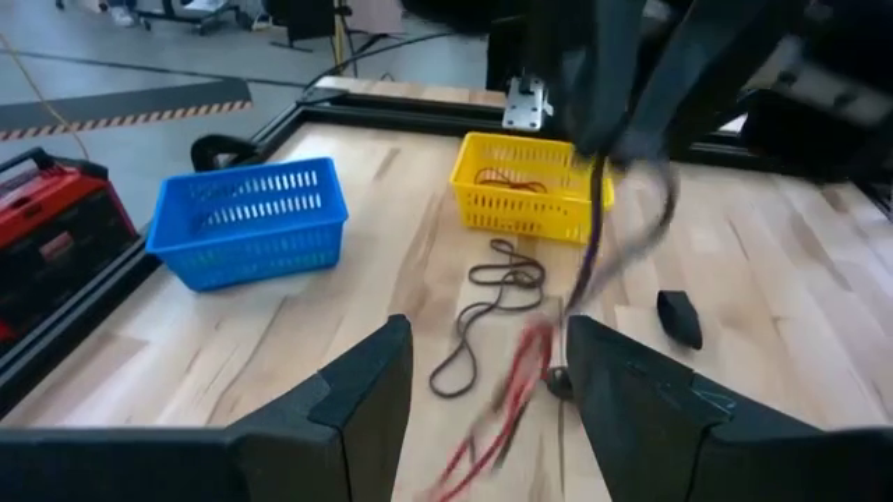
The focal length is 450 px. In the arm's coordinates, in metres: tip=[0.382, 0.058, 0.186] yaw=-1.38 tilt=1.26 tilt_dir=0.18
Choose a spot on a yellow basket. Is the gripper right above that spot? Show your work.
Yellow basket: pixel (550, 214)
Spot straight below the gripper: below the image
Error right in the image ≈ 0.087 m
Error up in the image ≈ 0.286 m
Image right, in the arm's axes = (cos(yaw), sin(yaw)) = (cos(-1.38), sin(-1.38)) = (0.190, -0.982)
Image up, in the arm's axes = (-sin(yaw), cos(yaw)) = (0.982, 0.190)
Move = error right × image right + error up × image up = 0.087 × (0.190, -0.982) + 0.286 × (0.982, 0.190) = (0.297, -0.031) m
Target = tip + move = (0.382, 0.058) + (0.297, -0.031) = (0.679, 0.027) m
Length of the move = √(0.297² + (-0.031)²) = 0.299 m
Lined up (within 0.02 m)? 0.299 ≥ 0.02, so no
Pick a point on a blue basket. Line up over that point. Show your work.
Blue basket: pixel (249, 221)
Spot straight below the gripper: below the image
Error right in the image ≈ -0.208 m
Error up in the image ≈ 0.302 m
Image right, in the arm's axes = (cos(yaw), sin(yaw)) = (cos(-1.38), sin(-1.38)) = (0.190, -0.982)
Image up, in the arm's axes = (-sin(yaw), cos(yaw)) = (0.982, 0.190)
Move = error right × image right + error up × image up = -0.208 × (0.190, -0.982) + 0.302 × (0.982, 0.190) = (0.257, 0.262) m
Target = tip + move = (0.382, 0.058) + (0.257, 0.262) = (0.639, 0.320) m
Length of the move = √(0.257² + 0.262²) = 0.367 m
Already lined up (within 0.02 m)? 0.367 ≥ 0.02, so no
